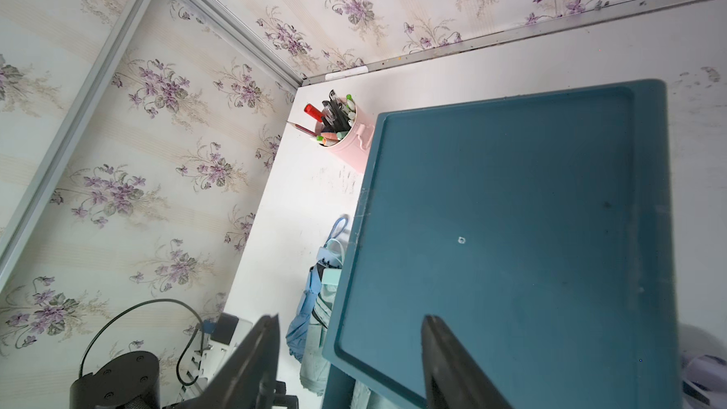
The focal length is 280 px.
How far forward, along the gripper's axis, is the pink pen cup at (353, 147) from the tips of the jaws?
39.1 centimetres.
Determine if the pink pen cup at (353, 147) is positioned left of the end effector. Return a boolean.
False
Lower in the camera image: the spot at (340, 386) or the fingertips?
The spot at (340, 386).
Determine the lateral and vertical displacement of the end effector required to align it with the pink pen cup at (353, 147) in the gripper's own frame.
Right by 1.5 centimetres and down by 9.0 centimetres.
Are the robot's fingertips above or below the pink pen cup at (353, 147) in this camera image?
Below.
